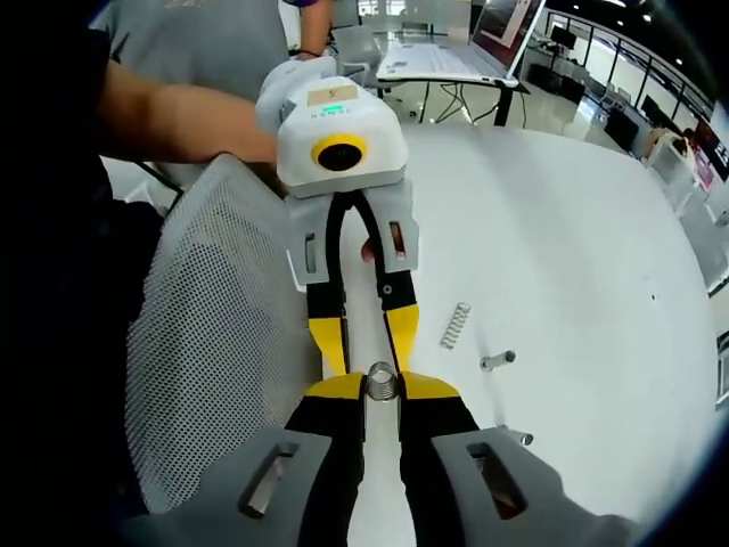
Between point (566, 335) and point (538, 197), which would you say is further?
point (538, 197)

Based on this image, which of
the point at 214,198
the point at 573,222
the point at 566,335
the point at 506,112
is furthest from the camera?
the point at 506,112

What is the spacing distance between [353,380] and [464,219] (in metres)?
0.29

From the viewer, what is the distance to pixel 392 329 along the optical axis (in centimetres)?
14.7

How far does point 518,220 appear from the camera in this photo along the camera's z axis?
31.9 centimetres

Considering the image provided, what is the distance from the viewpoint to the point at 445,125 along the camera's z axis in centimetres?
46.5

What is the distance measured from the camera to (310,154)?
106 millimetres

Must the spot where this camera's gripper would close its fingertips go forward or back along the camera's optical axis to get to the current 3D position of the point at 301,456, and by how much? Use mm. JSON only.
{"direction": "back", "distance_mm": 78}

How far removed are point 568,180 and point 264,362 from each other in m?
0.63

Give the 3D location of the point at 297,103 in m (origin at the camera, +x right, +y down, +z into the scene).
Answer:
(-0.038, -0.083, 0.095)

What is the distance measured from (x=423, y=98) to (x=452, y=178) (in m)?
2.40

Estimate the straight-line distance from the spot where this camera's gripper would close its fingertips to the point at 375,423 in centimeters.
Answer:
12.5

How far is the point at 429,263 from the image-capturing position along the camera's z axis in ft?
0.96

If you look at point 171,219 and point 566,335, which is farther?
point 566,335

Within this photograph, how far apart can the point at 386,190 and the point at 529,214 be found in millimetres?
297

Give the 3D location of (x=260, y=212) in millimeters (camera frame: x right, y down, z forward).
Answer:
(-125, -64, 241)

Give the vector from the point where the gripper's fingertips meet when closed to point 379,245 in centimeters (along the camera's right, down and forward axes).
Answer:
(0.0, -7.8, 2.9)

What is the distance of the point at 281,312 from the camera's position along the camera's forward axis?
0.835 ft

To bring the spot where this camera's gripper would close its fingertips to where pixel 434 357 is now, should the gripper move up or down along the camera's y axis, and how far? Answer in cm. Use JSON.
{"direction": "down", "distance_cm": 3.0}

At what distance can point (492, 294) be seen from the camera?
26.7cm

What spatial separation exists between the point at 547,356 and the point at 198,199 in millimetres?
404

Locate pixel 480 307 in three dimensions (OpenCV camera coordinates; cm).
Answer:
(12.4, 4.3, 26.1)

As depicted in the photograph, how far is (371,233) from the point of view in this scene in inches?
6.37

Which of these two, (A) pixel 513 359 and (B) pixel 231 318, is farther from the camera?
(B) pixel 231 318

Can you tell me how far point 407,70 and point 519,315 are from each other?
450 mm

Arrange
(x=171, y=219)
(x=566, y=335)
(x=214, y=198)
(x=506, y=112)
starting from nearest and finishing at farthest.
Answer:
(x=171, y=219), (x=214, y=198), (x=566, y=335), (x=506, y=112)

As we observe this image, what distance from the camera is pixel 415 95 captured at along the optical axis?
2.08 meters
